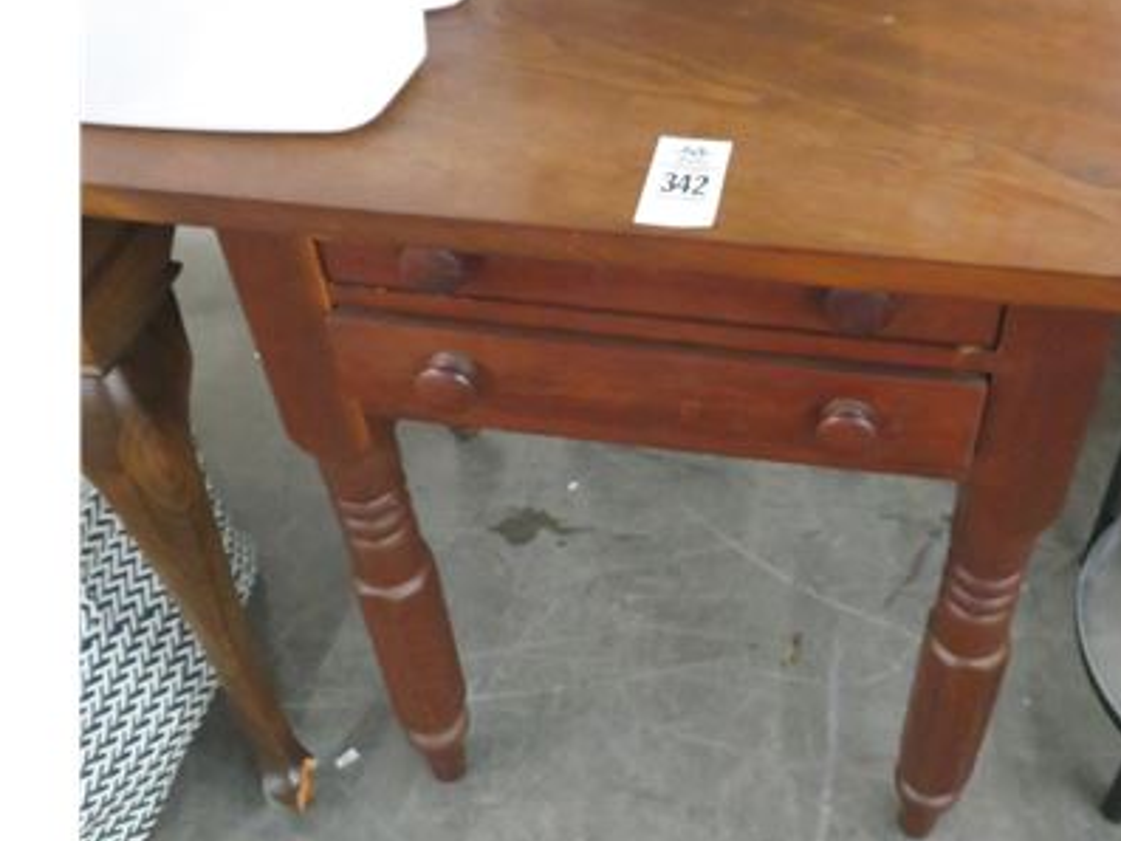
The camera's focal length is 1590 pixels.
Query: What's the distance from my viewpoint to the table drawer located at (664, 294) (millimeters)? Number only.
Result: 1034
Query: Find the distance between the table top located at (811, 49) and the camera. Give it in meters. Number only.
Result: 1.058
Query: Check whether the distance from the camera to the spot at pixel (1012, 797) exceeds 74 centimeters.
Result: Yes
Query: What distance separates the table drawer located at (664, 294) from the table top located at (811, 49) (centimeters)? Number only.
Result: 19.2
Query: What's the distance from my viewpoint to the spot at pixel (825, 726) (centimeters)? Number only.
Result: 163.3
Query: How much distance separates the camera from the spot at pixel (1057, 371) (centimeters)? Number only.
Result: 102.3
